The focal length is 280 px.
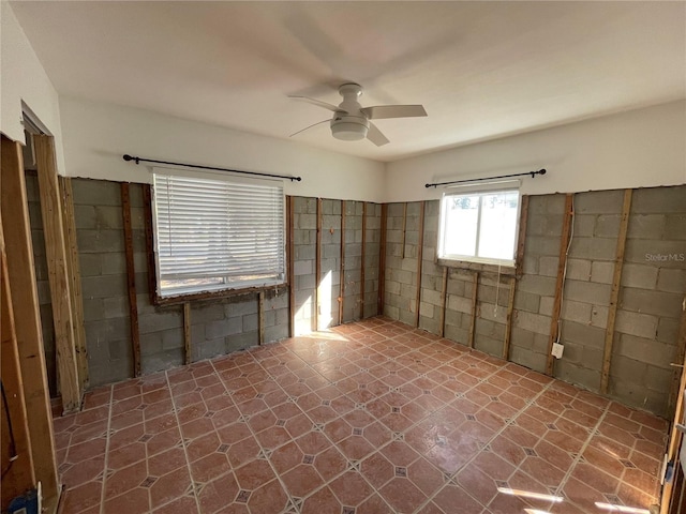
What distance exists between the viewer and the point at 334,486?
173cm

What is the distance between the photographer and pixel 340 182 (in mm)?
4211

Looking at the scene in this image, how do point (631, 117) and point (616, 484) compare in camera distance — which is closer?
point (616, 484)

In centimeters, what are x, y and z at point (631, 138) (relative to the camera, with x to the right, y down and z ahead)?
(252, -103, 248)

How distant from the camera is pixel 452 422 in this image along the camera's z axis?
7.65 ft

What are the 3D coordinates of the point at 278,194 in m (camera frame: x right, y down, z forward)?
(-0.83, -0.80, 3.63)

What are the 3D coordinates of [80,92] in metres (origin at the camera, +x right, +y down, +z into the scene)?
(-2.15, -1.35, 2.33)

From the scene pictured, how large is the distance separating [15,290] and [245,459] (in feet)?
5.36

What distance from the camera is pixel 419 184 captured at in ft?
13.9

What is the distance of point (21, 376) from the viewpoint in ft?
4.75

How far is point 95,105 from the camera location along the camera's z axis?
8.27ft

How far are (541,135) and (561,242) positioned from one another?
3.76ft

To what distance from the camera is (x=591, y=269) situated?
2.75 m

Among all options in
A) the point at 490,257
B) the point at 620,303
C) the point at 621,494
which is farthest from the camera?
the point at 490,257

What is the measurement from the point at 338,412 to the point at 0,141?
2.64 metres

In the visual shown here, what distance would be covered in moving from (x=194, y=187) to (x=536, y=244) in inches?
147

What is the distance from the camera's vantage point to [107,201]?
2.62 meters

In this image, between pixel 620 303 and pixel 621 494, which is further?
pixel 620 303

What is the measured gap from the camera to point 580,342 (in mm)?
2842

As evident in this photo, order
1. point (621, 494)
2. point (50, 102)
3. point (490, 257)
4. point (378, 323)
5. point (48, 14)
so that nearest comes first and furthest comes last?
point (48, 14) < point (621, 494) < point (50, 102) < point (490, 257) < point (378, 323)

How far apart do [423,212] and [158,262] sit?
11.2ft

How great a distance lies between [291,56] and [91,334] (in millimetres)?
2958

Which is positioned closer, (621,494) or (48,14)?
(48,14)
